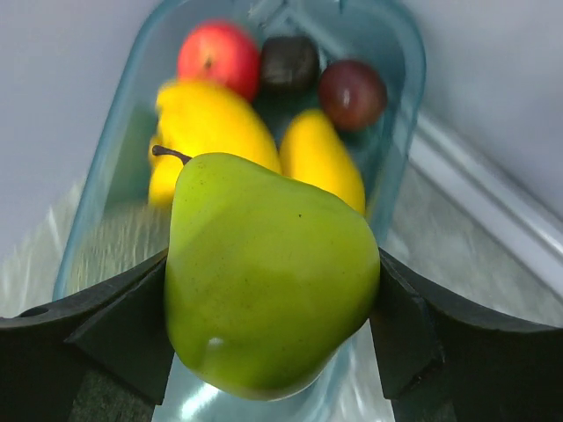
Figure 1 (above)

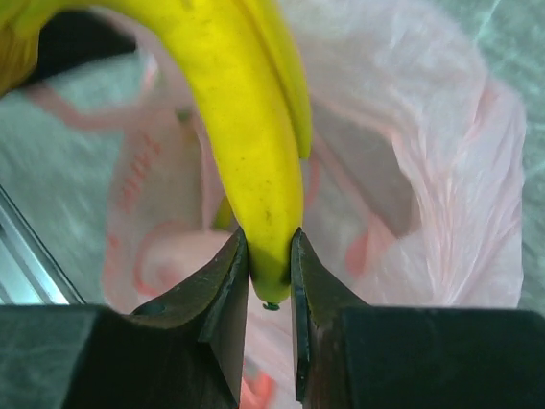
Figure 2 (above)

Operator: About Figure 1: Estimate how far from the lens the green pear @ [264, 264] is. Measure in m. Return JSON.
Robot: {"answer_m": 0.095}
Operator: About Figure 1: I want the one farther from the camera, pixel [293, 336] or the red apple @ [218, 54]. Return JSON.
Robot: {"answer": "red apple @ [218, 54]"}
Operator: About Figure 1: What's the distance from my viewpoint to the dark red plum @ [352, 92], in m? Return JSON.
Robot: {"answer_m": 0.278}
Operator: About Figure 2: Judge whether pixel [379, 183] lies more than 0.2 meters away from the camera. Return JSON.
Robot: {"answer": true}
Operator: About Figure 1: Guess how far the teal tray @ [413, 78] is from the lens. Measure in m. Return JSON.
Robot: {"answer_m": 0.238}
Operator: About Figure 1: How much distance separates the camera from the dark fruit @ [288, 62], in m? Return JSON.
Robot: {"answer_m": 0.296}
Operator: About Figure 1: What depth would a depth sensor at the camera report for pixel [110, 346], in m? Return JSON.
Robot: {"answer_m": 0.082}
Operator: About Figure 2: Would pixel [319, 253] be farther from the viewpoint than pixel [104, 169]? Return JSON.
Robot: {"answer": false}
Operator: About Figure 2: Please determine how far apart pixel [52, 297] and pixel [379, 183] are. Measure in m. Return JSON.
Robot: {"answer_m": 0.312}
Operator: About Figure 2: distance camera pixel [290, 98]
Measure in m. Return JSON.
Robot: {"answer_m": 0.123}
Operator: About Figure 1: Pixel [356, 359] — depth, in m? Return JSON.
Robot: {"answer_m": 0.302}
